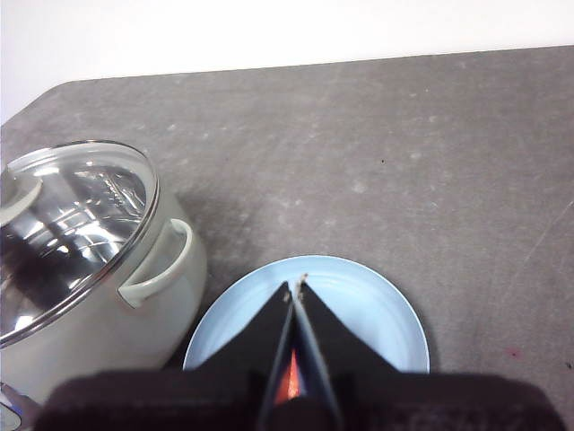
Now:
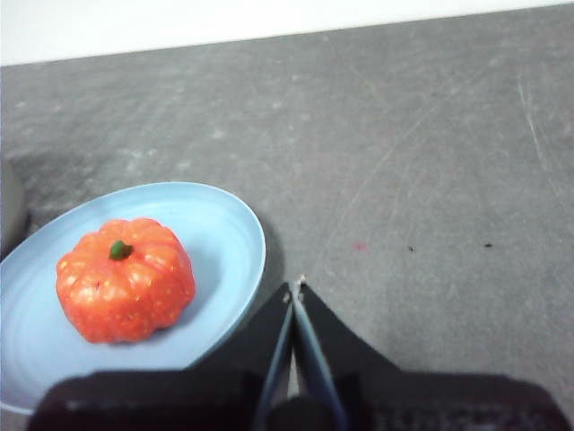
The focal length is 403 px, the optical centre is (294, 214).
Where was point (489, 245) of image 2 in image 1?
out of view
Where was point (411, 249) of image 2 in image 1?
[569, 366]
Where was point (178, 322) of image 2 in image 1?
hidden
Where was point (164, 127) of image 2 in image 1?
[306, 173]
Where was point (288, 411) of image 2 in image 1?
on the gripper
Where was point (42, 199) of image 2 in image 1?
[210, 246]
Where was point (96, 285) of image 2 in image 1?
hidden
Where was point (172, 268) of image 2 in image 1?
hidden
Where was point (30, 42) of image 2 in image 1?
[172, 56]
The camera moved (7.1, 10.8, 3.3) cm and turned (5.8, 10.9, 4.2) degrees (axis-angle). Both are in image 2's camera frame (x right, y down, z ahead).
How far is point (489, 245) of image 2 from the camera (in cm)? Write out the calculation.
In image 1: out of view, so can't triangulate
Depth by eye ≈ 28.8 cm
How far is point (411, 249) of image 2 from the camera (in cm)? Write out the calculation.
In image 1: (569, 366)
Lens distortion: small
Without the rotation = (569, 366) rotated by (-5.8, -10.9, -4.2) degrees = (487, 379)
Shift in y = 379 - 249 = 130 px
Pixels from centre = 379 - 214 = 165 px
Depth = (focal length · move down - pixels from centre · move ahead) / shift = (403 · 10.8 - 165 · 3.3) / 130 = (4352.4 - 544.5) / 130 = 3807.9 / 130 = 29.3 cm
